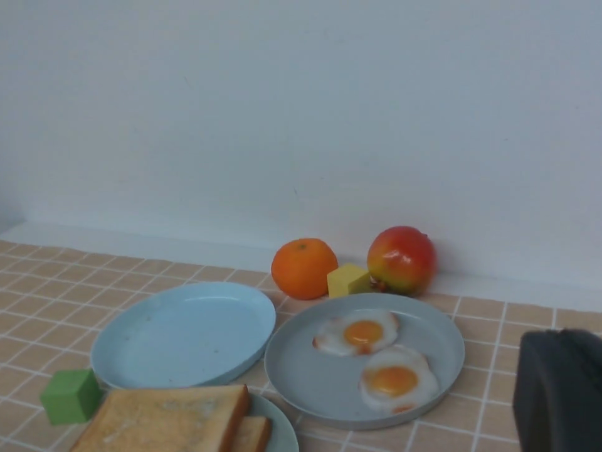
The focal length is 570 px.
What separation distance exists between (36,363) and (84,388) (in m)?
0.125

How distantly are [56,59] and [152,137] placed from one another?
0.532ft

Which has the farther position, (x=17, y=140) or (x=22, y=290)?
(x=17, y=140)

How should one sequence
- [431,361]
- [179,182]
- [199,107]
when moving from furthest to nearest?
[179,182], [199,107], [431,361]

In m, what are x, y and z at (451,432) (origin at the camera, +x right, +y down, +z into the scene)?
(0.121, 0.166, 0.451)

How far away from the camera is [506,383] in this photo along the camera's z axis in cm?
49.4

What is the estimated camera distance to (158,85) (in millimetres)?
729

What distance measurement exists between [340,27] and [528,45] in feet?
0.617

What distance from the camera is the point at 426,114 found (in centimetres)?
59.8

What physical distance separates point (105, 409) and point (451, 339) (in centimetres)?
31.3

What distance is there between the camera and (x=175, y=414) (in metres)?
0.450

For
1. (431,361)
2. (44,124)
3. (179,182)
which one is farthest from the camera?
(44,124)

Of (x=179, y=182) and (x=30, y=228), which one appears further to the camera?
(x=30, y=228)

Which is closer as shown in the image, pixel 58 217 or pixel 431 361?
pixel 431 361

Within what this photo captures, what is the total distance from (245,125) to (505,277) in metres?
0.357

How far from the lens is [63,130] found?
0.836 m

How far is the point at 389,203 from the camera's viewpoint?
2.181 ft

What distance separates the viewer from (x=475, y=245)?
64.2 centimetres

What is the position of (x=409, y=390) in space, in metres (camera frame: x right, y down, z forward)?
(0.094, 0.143, 0.489)

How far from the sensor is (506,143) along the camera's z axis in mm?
576

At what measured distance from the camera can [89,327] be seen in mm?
663

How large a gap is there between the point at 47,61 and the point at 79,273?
287 mm

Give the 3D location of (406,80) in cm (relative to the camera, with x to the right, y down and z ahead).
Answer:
(11.0, -15.2, 59.2)
